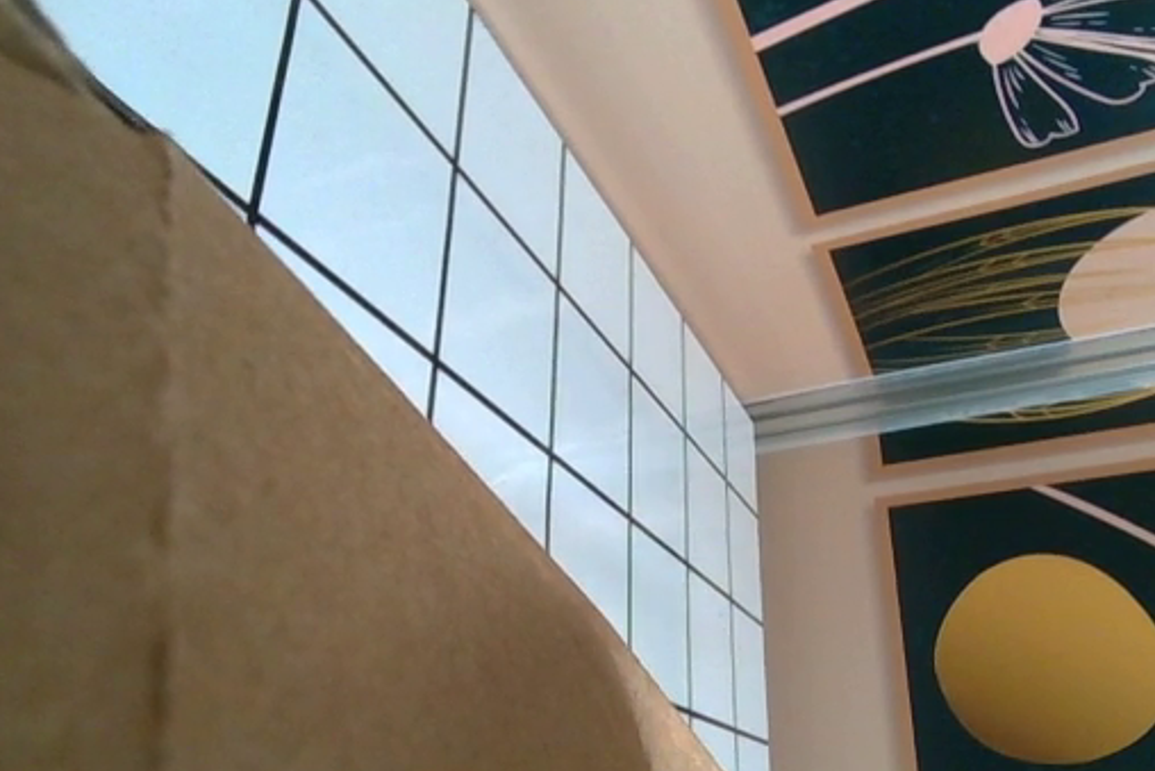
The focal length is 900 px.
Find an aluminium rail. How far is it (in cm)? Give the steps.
Position in the image: (1033, 380)
Edge pixels: (1046, 345), (1057, 405)
Size in pixels = √((1057 - 1046)² + (405 - 345)²) = 61 px
Real size ≈ 5.7 cm
Distance from the camera = focal length · real size / size in pixels = 900 · 5.7 / 61 = 84.1 cm
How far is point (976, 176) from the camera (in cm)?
60.4
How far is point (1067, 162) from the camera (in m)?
0.59
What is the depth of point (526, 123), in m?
0.47
